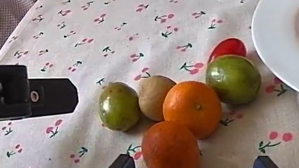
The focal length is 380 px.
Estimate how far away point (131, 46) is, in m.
0.32
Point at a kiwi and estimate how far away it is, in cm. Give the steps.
Location: (155, 97)
Edge pixels: (146, 117), (159, 75)
Span in pixels = √((159 − 146)² + (117 − 75)²) = 44 px
Physical span ≈ 2.6 cm
Distance from the camera = focal length × physical span / span in pixels = 380 × 2.6 / 44 = 22.5 cm
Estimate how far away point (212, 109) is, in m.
0.20
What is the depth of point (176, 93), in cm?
20.6
